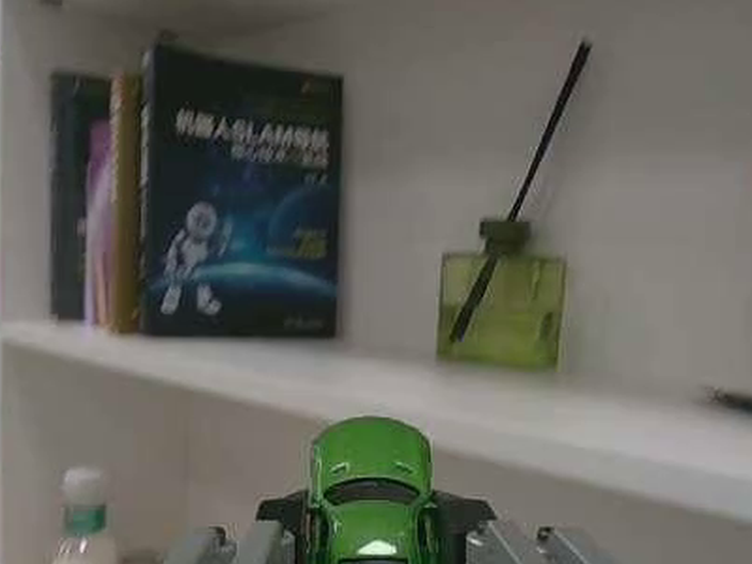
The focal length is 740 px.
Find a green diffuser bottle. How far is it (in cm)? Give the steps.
Position in the image: (501, 294)
Edge pixels: (440, 286), (563, 298)
Size in the image = √((563 - 440)² + (298 - 286)²) = 124 px
True size ≈ 9.9 cm
Distance from the camera = focal length · true size / size in the image = 740 · 9.9 / 124 = 59.1 cm
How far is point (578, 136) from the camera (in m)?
0.569
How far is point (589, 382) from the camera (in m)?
0.518
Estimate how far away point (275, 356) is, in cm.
57.5
